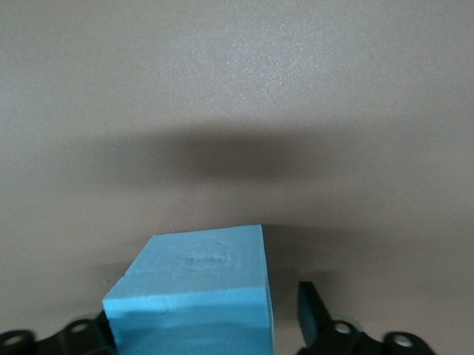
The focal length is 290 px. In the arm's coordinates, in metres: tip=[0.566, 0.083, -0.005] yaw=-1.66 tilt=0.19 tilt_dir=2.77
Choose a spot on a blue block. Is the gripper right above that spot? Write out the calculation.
Blue block: at (193, 295)
Spot straight below the gripper: (222, 284)
Gap right in the image ~ -0.002 m
Gap up in the image ~ 0.038 m, ignoring height (the point only appears below the landing spot because of the viewpoint)
Image right, in the arm's axes = (cos(yaw), sin(yaw)) = (cos(-1.66), sin(-1.66)) = (-0.089, -0.996)
Image up, in the arm's axes = (-sin(yaw), cos(yaw)) = (0.996, -0.089)
Move = gap right * image right + gap up * image up = -0.002 * (-0.089, -0.996) + 0.038 * (0.996, -0.089) = (0.038, -0.001) m
Target = tip + move = (0.566, 0.083) + (0.038, -0.001) = (0.604, 0.082) m
Length of the move = sqrt(0.038**2 + (-0.001)**2) = 0.038 m
Lined up (within 0.02 m)? 0.038 >= 0.02, so no
